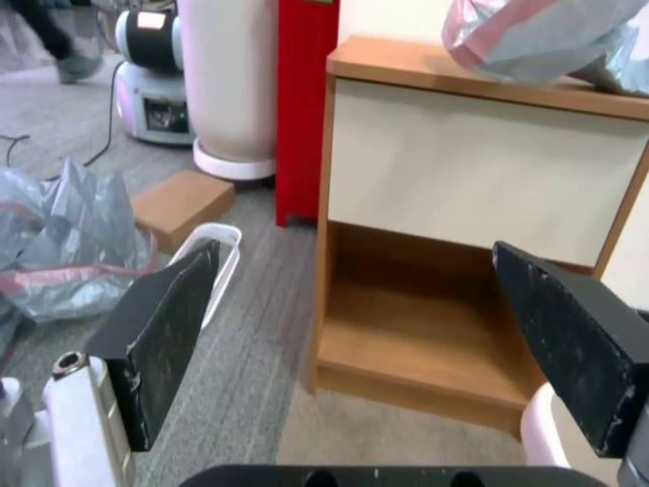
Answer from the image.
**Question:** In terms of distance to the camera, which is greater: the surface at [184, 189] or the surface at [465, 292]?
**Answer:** I think the surface at [184, 189].

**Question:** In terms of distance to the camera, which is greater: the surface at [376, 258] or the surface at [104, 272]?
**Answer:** I think the surface at [376, 258].

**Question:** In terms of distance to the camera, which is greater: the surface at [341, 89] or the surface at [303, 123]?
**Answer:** I think the surface at [303, 123].

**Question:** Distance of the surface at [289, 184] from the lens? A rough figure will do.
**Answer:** 97 centimetres from the camera.

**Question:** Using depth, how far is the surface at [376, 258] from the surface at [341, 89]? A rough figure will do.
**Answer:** I get 46 centimetres.

